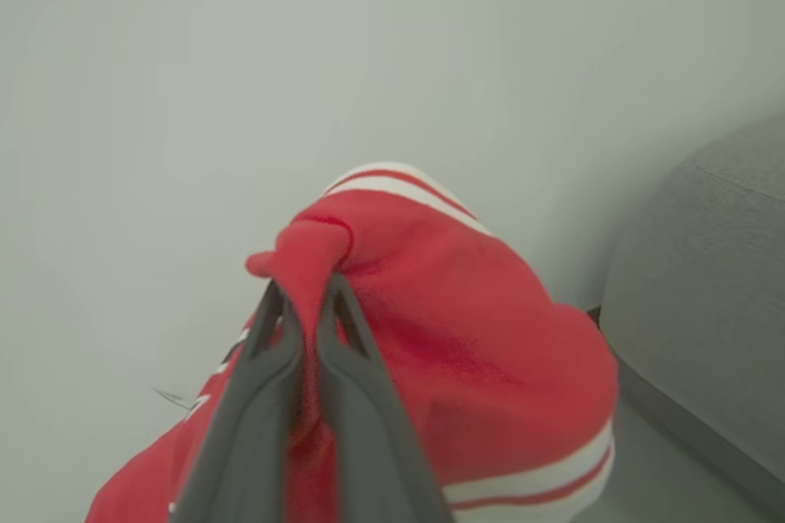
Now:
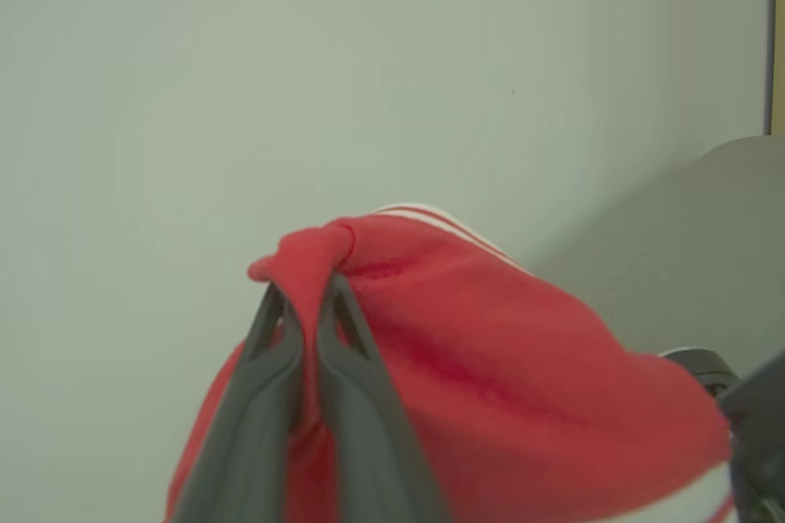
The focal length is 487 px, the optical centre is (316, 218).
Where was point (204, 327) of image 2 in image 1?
[348, 55]
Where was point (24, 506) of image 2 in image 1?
[93, 237]
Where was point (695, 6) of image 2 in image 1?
out of view
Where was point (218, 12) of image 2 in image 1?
out of view
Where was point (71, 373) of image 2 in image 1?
[163, 70]
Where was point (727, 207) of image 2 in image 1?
out of view
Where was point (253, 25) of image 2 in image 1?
out of view
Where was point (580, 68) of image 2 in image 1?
out of view
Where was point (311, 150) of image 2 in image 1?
out of view
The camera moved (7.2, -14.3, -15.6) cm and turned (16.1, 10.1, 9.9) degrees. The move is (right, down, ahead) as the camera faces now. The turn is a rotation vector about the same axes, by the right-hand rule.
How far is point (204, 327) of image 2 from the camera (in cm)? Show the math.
Same point in image 1: (348, 55)
Lens distortion: small
With the camera's turn undone = (348, 55) rotated by (-16.1, -10.1, -9.9) degrees = (247, 201)
Disparity in y = 201 - 327 = -126 px
Pixels from centre = 201 - 218 = -17 px
Depth = (focal length * move down - pixels from centre * move ahead) / disparity = (487 * (-14.3) - (-17) * (-15.6)) / (-126) = (-6964.1 - 265.2) / (-126) = -7229.3 / (-126) = 57.4 cm
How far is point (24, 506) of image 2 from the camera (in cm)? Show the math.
Same point in image 1: (93, 237)
Lens distortion: too large to triangulate
Depth ~ 47.7 cm
